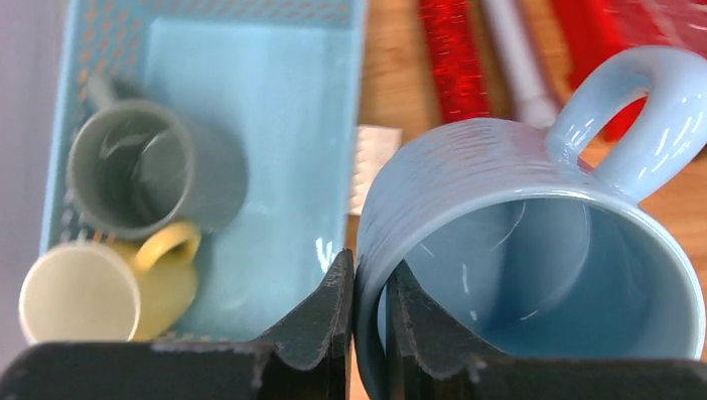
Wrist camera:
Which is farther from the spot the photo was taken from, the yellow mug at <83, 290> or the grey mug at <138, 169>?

The grey mug

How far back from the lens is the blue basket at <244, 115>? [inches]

Roughly 15.1 inches

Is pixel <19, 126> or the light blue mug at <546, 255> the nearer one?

The light blue mug at <546, 255>

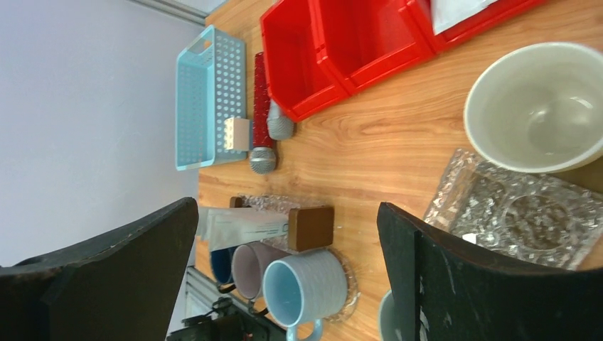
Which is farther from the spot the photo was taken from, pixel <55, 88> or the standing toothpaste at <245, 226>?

Pixel <55, 88>

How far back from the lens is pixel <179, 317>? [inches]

Roughly 35.0 inches

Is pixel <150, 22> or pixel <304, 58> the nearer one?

Pixel <304, 58>

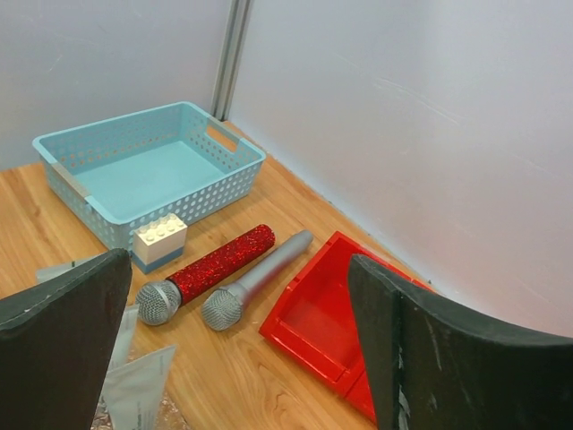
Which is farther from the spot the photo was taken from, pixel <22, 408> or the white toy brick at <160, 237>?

The white toy brick at <160, 237>

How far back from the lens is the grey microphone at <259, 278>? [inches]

Roughly 20.0 inches

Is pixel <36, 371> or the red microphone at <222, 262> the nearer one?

Pixel <36, 371>

